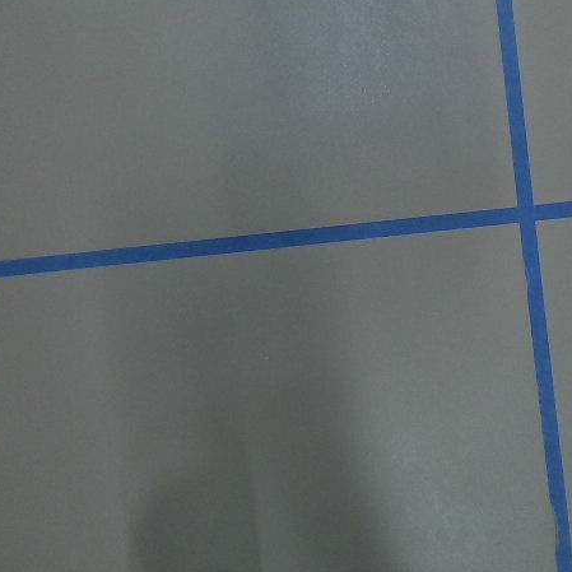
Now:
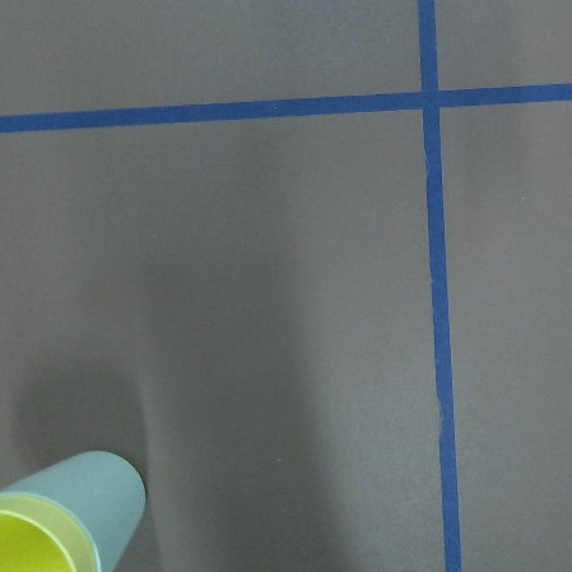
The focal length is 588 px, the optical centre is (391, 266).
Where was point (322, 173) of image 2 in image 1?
[426, 289]
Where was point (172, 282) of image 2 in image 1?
[284, 402]
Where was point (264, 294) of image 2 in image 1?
[374, 410]
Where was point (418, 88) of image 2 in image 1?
[514, 204]
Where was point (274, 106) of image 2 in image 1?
[378, 227]
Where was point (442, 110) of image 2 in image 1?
[539, 223]
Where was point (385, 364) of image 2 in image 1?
[497, 476]
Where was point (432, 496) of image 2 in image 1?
out of view
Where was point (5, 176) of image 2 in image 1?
[122, 306]
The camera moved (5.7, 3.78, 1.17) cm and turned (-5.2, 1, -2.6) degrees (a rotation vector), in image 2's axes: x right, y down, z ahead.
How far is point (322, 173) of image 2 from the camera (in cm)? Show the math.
Same point in image 1: (426, 289)
Lens distortion: small
With the camera's turn undone = (426, 289) rotated by (5.2, -1, 2.6) degrees = (416, 237)
Shift in x = 416 − 322 = 94 px
Pixels from centre = 416 − 391 = 25 px
Depth = (focal length × move right − pixels from centre × move ahead) / shift = (588 × 5.7 − 25 × 1.17) / 94 = (3351.6 − 29.25) / 94 = 3322.35 / 94 = 35.3 cm
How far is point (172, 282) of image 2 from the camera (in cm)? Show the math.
Same point in image 1: (284, 402)
Lens distortion: small
With the camera's turn undone = (284, 402) rotated by (5.2, -1, 2.6) degrees = (270, 342)
Shift in x = 270 − 172 = 98 px
Pixels from centre = 270 − 391 = -121 px
Depth = (focal length × move right − pixels from centre × move ahead) / shift = (588 × 5.7 − (-121) × 1.17) / 98 = (3351.6 − (-141.57)) / 98 = 3493.17 / 98 = 35.6 cm
